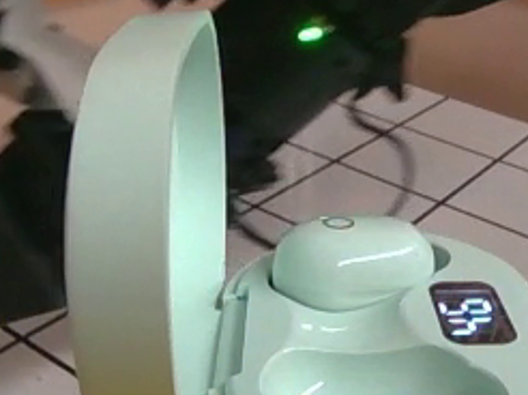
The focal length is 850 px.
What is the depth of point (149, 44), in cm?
8.0
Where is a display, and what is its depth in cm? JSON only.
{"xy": [473, 316], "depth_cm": 10.1}
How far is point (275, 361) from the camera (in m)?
0.092
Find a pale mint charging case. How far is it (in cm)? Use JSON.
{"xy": [383, 376], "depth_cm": 9.4}
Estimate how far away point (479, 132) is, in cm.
77.8
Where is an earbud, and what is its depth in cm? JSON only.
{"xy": [340, 262], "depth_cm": 10.5}
